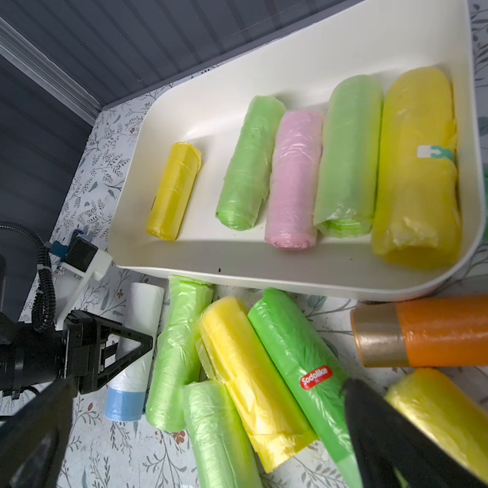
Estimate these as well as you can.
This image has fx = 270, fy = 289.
Tracing a straight line with your finger from the yellow roll near 164,221 toward the pink roll near 292,232, do you move left or right?

right

Which statement about distance from the camera is true: the yellow roll near 164,221 is nearer or the labelled darker green roll near 313,373 is nearer?

the labelled darker green roll is nearer

Is the yellow roll near 164,221 inside a full-height crop that spans from the image's left edge to the gripper?

yes

Which of the labelled darker green roll near 313,373 or the yellow roll near 164,221 could the wrist camera touch with a shorter straight move?

the labelled darker green roll

